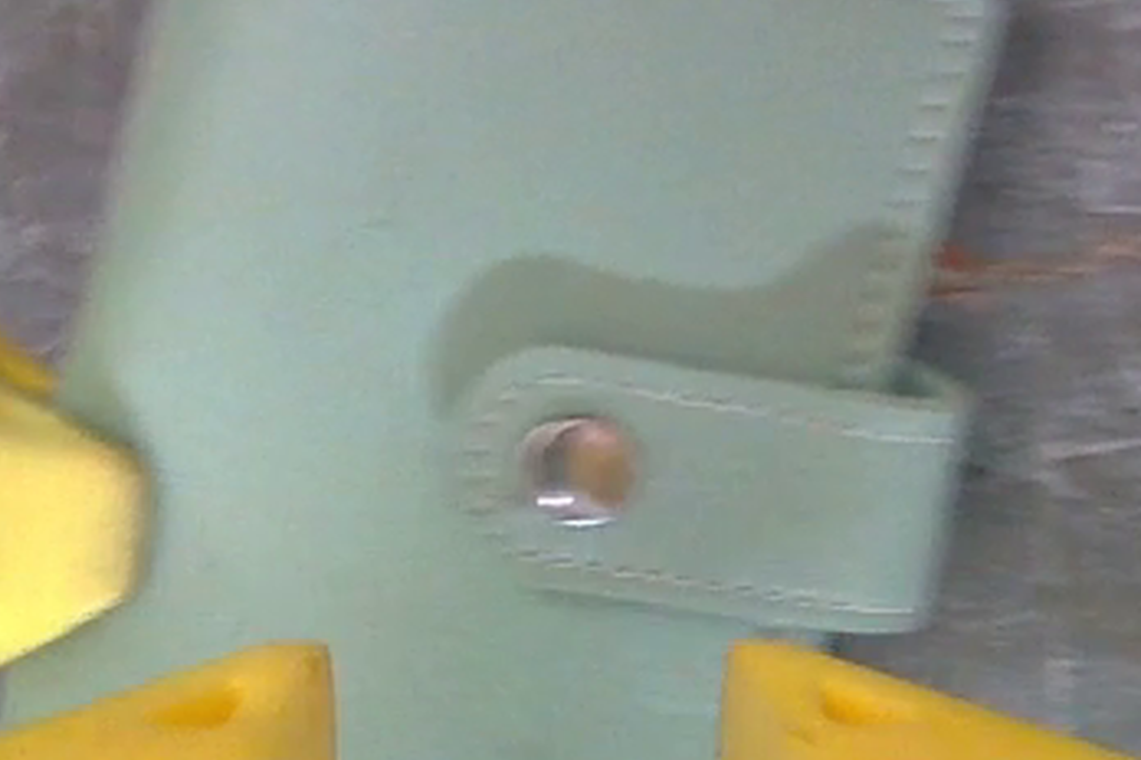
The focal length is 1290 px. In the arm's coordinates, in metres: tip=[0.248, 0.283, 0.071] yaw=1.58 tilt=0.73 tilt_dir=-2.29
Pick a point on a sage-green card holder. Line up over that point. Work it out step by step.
Sage-green card holder: pixel (536, 165)
Spot straight below the gripper: (695, 610)
Error right in the picture ≈ -0.012 m
Error up in the picture ≈ 0.040 m
Picture right, in the arm's axes = (cos(yaw), sin(yaw)) = (cos(1.58), sin(1.58)) = (-0.009, 1.000)
Picture up, in the arm's axes = (-sin(yaw), cos(yaw)) = (-1.000, -0.009)
Move = error right * picture right + error up * picture up = -0.012 * (-0.009, 1.000) + 0.040 * (-1.000, -0.009) = (-0.040, -0.012) m
Goal = tip + move = (0.248, 0.283) + (-0.040, -0.012) = (0.208, 0.271) m
Distance to move = sqrt((-0.040)^2 + (-0.012)^2) = 0.042 m
Lined up before the move (within 0.02 m)? 0.042 >= 0.02, so no
